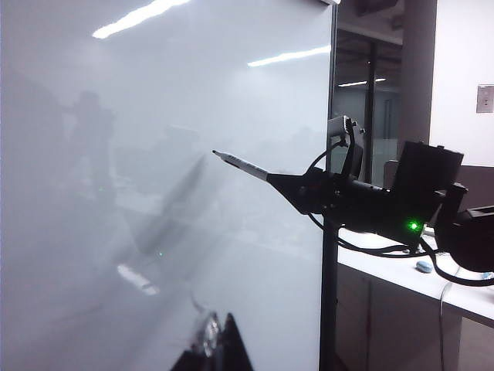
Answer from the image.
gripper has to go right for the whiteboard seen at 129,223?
No
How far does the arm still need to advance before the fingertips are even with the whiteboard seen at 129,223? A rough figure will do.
33 centimetres
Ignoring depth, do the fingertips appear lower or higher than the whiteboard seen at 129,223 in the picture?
Lower
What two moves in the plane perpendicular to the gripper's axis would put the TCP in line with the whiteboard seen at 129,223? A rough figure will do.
16 centimetres to the left, then 20 centimetres down
